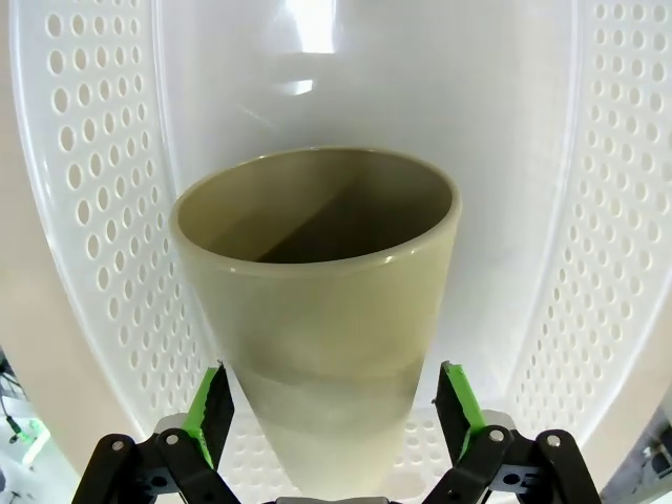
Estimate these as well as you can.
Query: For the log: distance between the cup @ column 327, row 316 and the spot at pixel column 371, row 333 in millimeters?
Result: The Euclidean distance from the cup @ column 327, row 316 to the spot at pixel column 371, row 333 measures 14 mm.
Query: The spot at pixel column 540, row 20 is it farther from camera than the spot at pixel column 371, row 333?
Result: yep
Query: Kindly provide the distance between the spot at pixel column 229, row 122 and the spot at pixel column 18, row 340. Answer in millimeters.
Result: The 3D distance between the spot at pixel column 229, row 122 and the spot at pixel column 18, row 340 comes to 234 mm.
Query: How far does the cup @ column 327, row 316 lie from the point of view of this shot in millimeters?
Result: Looking through the camera, the cup @ column 327, row 316 is about 88 mm away.
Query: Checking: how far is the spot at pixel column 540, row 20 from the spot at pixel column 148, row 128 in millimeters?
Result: The direct distance between the spot at pixel column 540, row 20 and the spot at pixel column 148, row 128 works out to 190 mm.
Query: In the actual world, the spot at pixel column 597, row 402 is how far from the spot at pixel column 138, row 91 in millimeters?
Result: The vector from the spot at pixel column 597, row 402 to the spot at pixel column 138, row 91 has a length of 243 mm.
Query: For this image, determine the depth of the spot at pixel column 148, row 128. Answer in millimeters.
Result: The distance from the camera to the spot at pixel column 148, row 128 comes out to 141 mm.
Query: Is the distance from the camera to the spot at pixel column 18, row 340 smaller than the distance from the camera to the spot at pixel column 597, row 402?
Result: nope
